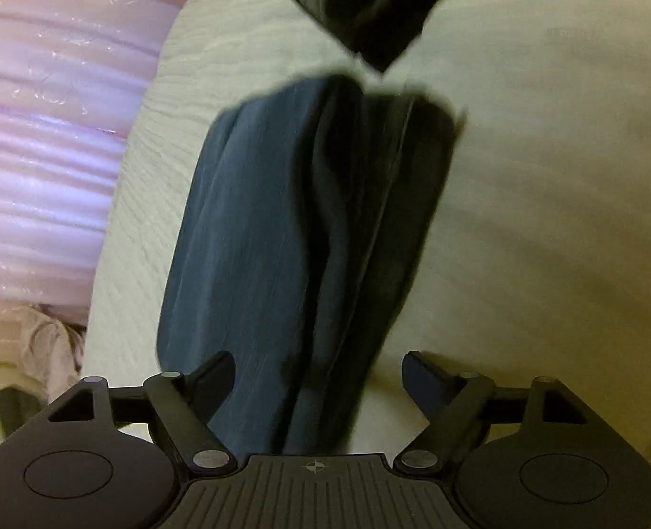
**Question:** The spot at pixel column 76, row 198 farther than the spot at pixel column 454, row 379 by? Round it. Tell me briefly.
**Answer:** 121 cm farther.

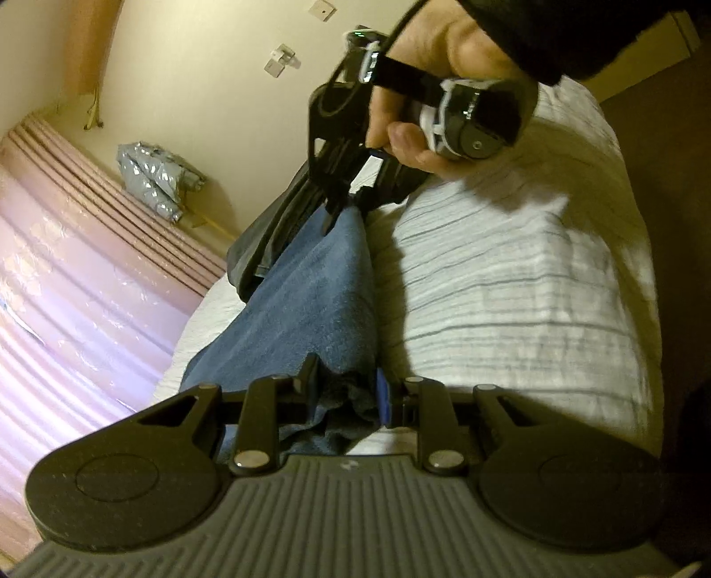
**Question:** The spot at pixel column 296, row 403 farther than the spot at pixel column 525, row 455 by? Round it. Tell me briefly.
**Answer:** 3 cm farther.

